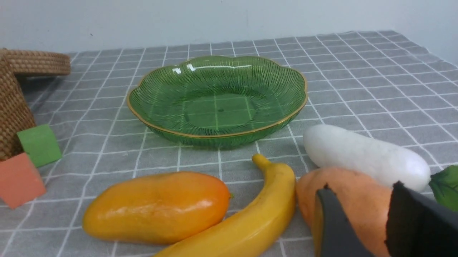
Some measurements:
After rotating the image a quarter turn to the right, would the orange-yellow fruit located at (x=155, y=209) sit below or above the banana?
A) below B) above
B
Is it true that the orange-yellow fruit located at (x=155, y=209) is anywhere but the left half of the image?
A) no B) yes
A
